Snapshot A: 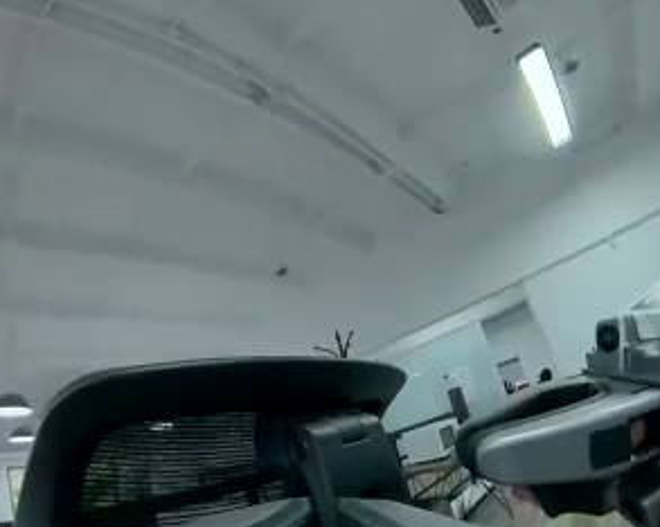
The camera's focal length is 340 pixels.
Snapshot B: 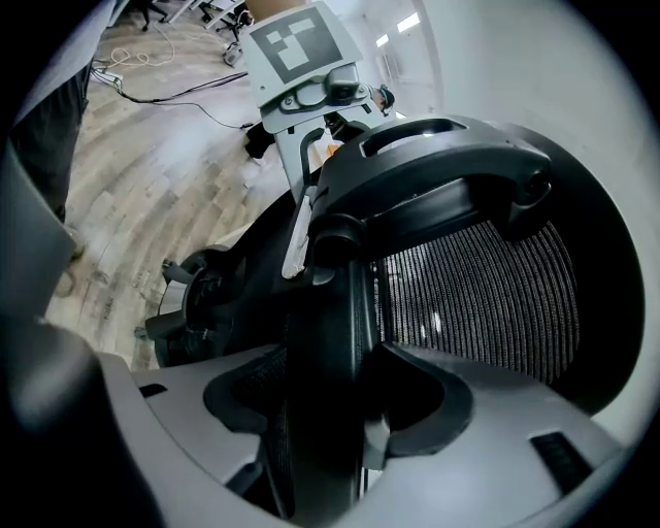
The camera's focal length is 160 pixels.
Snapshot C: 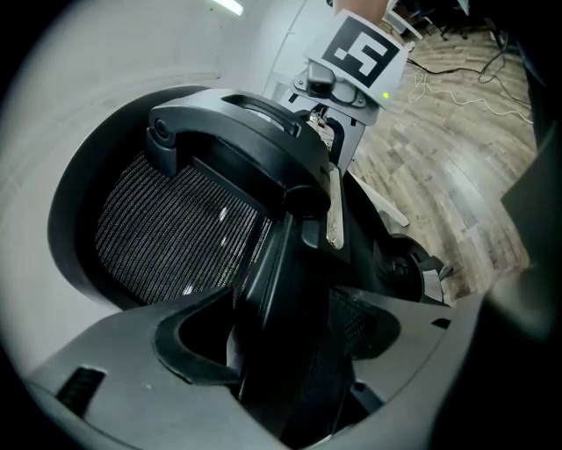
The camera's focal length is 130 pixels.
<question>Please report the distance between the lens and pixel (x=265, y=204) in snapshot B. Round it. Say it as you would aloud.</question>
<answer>Six feet</answer>
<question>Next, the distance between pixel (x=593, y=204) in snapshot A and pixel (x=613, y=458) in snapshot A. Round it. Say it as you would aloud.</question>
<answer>Eighteen feet</answer>
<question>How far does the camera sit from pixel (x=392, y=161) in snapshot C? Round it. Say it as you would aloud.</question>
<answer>Five feet</answer>
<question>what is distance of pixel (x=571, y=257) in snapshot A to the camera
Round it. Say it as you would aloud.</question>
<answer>Fourteen feet</answer>
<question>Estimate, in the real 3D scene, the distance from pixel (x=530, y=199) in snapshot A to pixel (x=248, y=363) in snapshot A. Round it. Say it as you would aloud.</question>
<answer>Eighteen feet</answer>
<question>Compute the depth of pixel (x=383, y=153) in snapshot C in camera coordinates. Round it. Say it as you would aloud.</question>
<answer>Five feet</answer>
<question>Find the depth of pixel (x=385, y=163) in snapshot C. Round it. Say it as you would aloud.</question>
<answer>Five feet</answer>
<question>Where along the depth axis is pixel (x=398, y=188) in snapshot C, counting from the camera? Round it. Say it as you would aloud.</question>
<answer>Four feet</answer>
